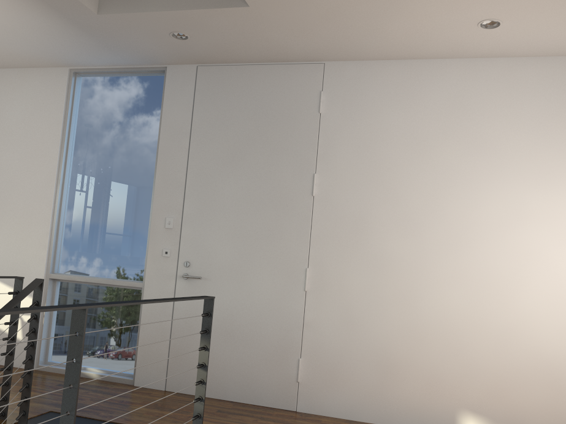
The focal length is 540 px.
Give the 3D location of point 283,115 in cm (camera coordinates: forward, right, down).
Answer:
(353, 0, -62)

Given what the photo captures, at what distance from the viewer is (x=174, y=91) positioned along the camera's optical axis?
3777 mm

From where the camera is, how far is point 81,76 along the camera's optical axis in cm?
409

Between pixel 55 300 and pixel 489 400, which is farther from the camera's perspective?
pixel 55 300

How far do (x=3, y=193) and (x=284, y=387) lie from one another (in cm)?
253

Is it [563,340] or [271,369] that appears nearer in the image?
[563,340]

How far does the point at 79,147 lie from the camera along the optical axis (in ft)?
13.2

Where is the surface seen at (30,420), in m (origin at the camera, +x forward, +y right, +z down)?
(2.73, -1.27, 1.05)

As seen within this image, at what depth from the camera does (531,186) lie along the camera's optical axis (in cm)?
307

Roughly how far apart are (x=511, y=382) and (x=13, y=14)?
353 cm

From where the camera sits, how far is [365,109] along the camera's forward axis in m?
3.39

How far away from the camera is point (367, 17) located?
286 cm

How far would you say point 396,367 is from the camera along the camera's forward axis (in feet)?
10.3

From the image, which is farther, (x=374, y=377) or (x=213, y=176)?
(x=213, y=176)

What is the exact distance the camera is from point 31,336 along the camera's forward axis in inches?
106

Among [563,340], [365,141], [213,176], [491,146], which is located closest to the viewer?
[563,340]

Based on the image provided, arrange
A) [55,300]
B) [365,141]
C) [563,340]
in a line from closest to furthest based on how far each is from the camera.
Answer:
[563,340]
[365,141]
[55,300]

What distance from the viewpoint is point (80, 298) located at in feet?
12.8

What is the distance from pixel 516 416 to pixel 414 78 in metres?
2.03

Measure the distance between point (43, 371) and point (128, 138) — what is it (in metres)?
1.74

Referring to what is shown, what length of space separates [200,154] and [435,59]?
161 cm

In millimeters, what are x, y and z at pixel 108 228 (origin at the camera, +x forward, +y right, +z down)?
(3871, -1240, 116)

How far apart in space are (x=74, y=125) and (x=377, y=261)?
2438 mm
